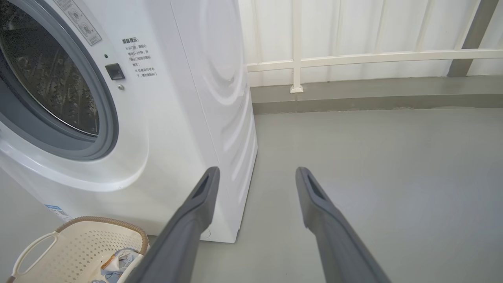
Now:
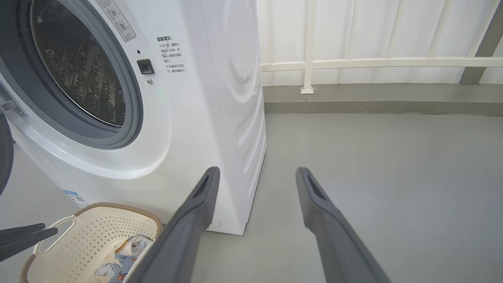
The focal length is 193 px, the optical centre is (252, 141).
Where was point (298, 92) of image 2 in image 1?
[287, 91]
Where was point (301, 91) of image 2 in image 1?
[291, 90]
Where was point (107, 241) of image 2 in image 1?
[93, 256]
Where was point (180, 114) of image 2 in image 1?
[156, 122]
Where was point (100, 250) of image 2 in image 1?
[86, 266]
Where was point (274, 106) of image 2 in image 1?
[263, 107]
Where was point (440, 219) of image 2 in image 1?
[436, 215]
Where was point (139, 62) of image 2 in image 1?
[107, 67]
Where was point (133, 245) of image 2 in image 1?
[121, 259]
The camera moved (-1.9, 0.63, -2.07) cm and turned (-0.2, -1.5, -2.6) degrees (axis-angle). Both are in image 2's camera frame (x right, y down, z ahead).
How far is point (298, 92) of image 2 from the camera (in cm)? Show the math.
Match in image 1: (287, 91)
Lens distortion: small
Corrected for the turn = (287, 91) rotated by (0.2, 1.5, 2.6) degrees = (295, 92)
Shift in x = 295 − 298 = -3 px, too small to triangulate
Estimated depth ≈ 109.9 cm
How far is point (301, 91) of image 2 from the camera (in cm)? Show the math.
Match in image 1: (291, 90)
Lens distortion: small
Corrected for the turn = (291, 90) rotated by (0.2, 1.5, 2.6) degrees = (299, 91)
Shift in x = 299 − 301 = -2 px, too small to triangulate
Estimated depth ≈ 106.4 cm
